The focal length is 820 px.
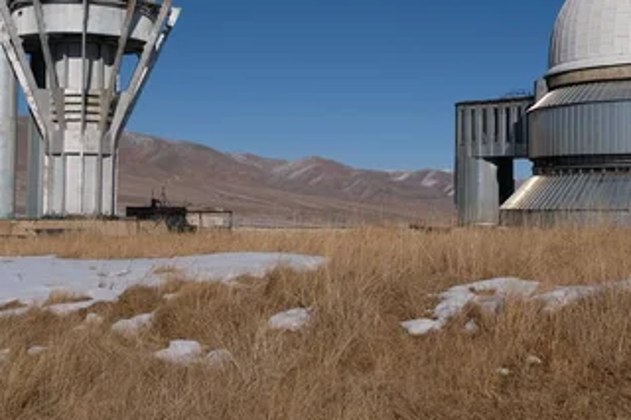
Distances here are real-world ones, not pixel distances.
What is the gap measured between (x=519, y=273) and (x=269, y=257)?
14.8ft

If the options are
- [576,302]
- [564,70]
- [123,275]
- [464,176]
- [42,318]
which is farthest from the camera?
[464,176]

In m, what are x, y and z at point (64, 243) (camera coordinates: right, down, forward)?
(-5.91, 0.77, 19.57)

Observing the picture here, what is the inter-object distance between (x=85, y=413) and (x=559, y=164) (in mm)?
22724

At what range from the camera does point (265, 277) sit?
10796 millimetres

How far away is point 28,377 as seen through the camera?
7.35 meters

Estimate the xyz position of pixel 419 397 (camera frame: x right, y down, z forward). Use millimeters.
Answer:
(790, 1420, 6304)

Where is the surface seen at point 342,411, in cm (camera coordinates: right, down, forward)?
(20, 148, 613)

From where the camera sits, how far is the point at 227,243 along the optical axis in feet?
55.8

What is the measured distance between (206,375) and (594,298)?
3.82 m

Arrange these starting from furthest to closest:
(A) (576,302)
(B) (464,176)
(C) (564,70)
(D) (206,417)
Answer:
(B) (464,176)
(C) (564,70)
(A) (576,302)
(D) (206,417)

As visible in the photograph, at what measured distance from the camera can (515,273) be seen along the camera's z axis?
398 inches

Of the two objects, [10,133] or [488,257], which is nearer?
[488,257]

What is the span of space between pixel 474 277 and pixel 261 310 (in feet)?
8.86

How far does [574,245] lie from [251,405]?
298 inches

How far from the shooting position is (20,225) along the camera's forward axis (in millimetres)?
30815

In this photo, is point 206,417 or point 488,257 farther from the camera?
point 488,257

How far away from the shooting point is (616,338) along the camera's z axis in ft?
22.7

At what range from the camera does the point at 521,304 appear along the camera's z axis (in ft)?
25.8

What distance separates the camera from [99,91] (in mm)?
33072

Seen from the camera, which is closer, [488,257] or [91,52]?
[488,257]

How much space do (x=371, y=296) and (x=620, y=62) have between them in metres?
19.7

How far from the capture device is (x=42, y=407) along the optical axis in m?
6.81
